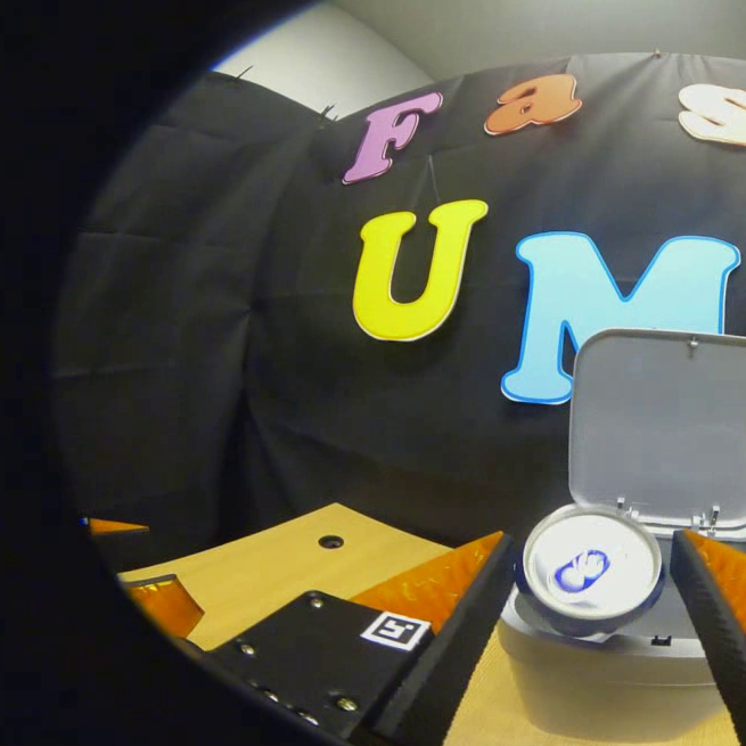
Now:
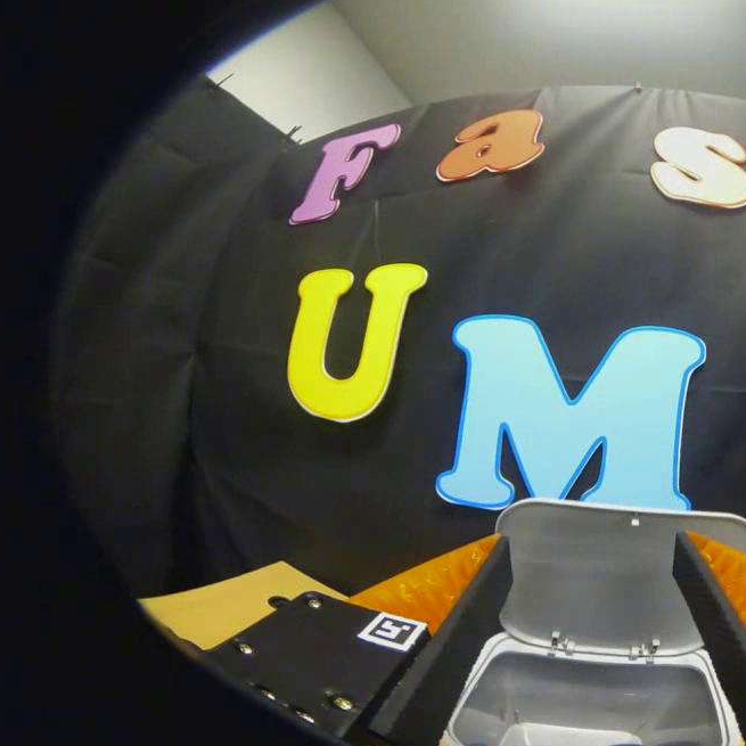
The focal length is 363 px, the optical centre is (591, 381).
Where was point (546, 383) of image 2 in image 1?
[601, 284]
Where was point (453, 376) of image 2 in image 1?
[517, 286]
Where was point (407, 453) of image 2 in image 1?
[471, 363]
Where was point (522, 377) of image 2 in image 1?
[580, 280]
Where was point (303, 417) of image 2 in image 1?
[366, 346]
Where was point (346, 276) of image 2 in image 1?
[409, 216]
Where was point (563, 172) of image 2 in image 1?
[601, 122]
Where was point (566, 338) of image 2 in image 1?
[617, 249]
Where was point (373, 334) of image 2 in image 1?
[439, 260]
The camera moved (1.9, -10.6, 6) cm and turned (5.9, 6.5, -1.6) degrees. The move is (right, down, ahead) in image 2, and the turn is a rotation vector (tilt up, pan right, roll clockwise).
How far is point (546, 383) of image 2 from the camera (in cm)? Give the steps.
Match in image 1: (601, 284)
Lens distortion: too large to triangulate
Estimated depth ≈ 45.9 cm
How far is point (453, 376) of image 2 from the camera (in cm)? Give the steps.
Match in image 1: (517, 286)
Lens distortion: too large to triangulate
Estimated depth ≈ 47.7 cm
